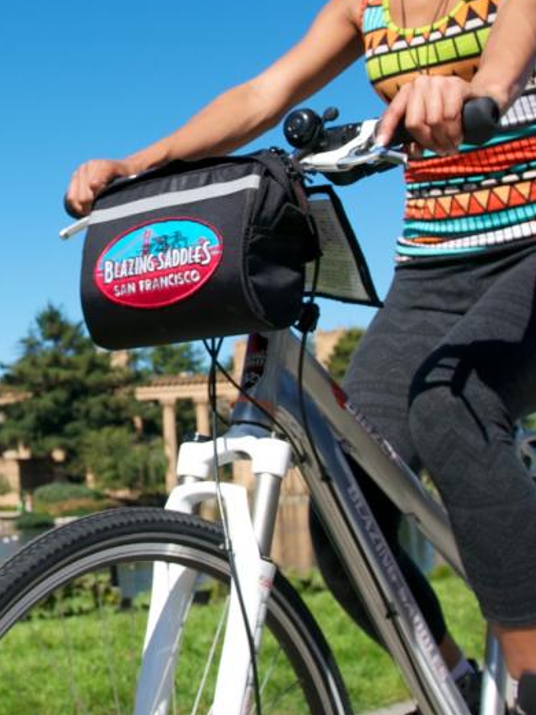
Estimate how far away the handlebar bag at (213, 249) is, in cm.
182.5
